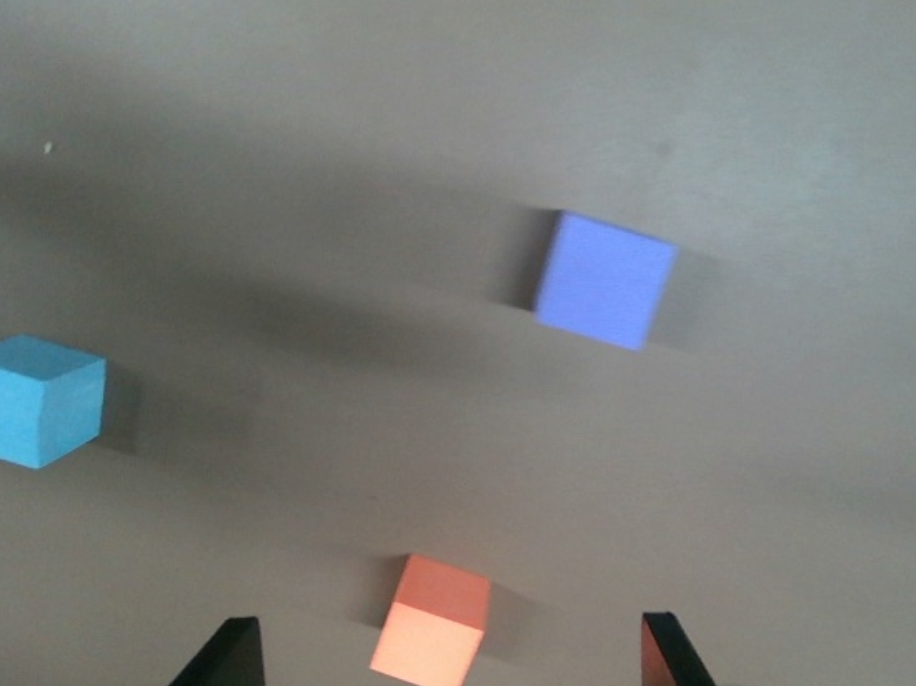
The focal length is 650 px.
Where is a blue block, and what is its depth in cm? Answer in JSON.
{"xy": [30, 393], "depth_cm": 38.9}
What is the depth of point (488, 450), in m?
0.45
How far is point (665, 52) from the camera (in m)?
0.36
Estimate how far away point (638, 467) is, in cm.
44.1
